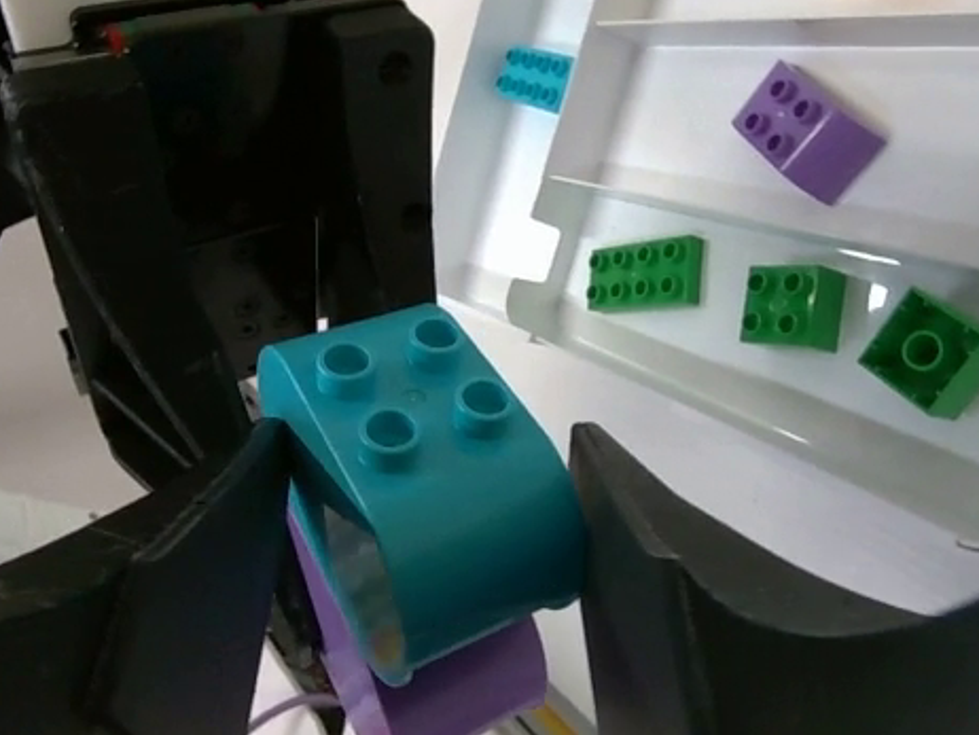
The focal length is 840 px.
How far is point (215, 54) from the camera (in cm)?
16.1
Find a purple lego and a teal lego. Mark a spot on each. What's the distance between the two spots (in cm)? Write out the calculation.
Purple lego: pixel (793, 119), depth ≈ 32.7 cm
Teal lego: pixel (435, 505), depth ≈ 11.8 cm
Offset across the image ≈ 17.3 cm
Depth offset = 32.7 - 11.8 = 20.9 cm
Distance = √(offset across the image² + depth offset²) = √(17.3² + 20.9²) = 27.1 cm
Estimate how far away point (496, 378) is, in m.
0.14
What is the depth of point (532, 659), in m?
0.15
